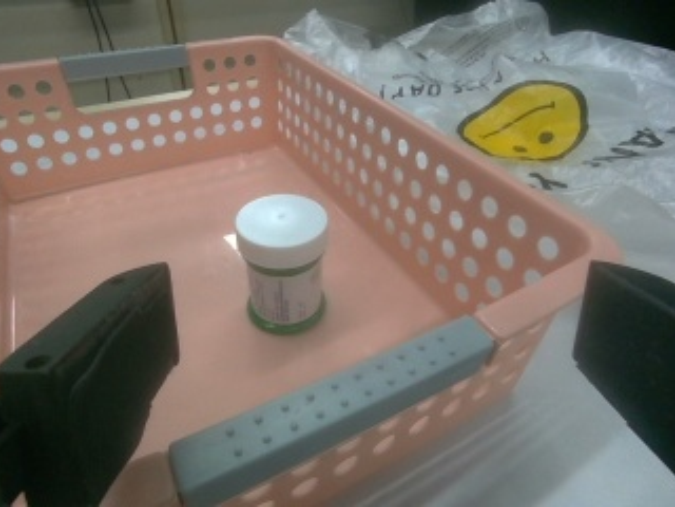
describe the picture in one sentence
A small green bottle with a white lid and a label stands in a pink perforated basket with grey handles, with black gripper jaws in the foreground and a printed clear plastic bag behind.
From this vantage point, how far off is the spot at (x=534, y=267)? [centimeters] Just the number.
17.6
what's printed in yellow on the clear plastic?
a smiley face
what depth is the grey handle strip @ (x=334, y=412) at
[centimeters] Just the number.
9.9
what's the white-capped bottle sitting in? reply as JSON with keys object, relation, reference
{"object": "white-capped bottle", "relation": "in", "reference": "pink basket"}
